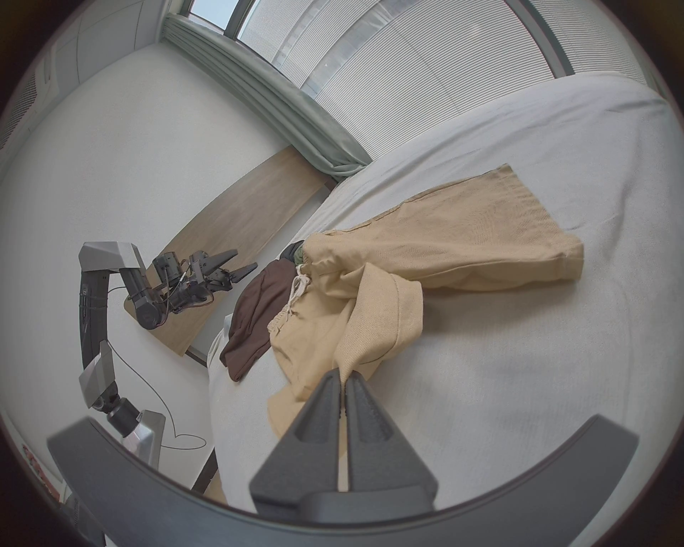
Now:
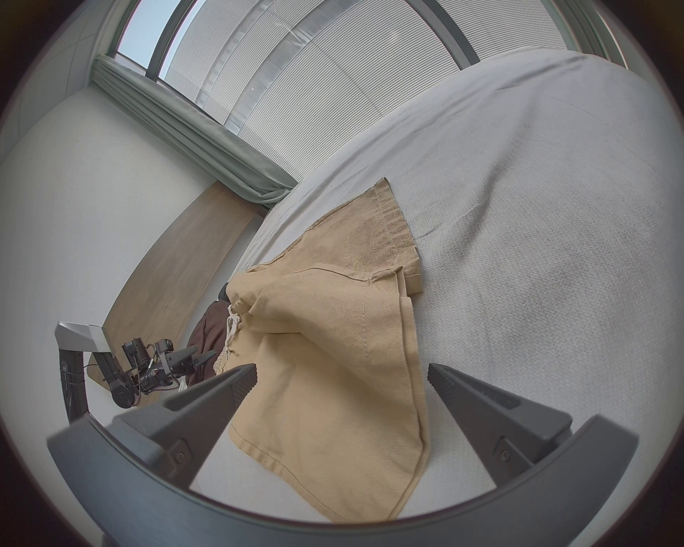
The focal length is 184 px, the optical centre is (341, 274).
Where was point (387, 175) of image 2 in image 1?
[508, 162]
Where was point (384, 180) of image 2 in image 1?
[507, 166]
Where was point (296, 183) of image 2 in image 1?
[371, 160]
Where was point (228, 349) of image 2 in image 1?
[290, 310]
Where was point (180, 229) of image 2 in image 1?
[248, 185]
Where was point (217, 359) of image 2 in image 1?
[274, 317]
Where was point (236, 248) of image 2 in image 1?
[300, 214]
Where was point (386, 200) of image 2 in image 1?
[516, 186]
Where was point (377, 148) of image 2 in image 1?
[482, 135]
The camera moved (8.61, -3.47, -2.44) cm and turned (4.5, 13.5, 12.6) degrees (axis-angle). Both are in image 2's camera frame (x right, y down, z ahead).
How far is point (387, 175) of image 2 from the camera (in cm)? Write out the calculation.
In image 1: (508, 162)
Lens distortion: too large to triangulate
Depth ≈ 28.8 cm
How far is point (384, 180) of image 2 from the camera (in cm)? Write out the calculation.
In image 1: (507, 166)
Lens distortion: too large to triangulate
Depth ≈ 27.1 cm
